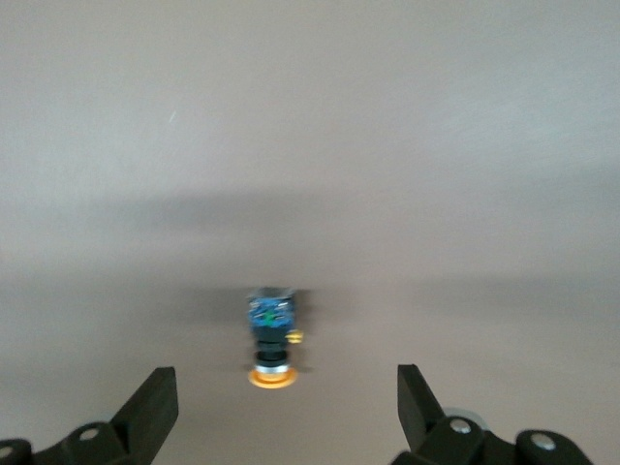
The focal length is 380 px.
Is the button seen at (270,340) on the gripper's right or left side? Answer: Left for the button seen at (270,340).
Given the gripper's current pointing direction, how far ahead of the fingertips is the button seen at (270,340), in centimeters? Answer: Roughly 13.4 centimeters.
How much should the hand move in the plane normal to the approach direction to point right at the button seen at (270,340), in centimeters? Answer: Move the gripper 2.1 centimeters to the left and 4.2 centimeters down.
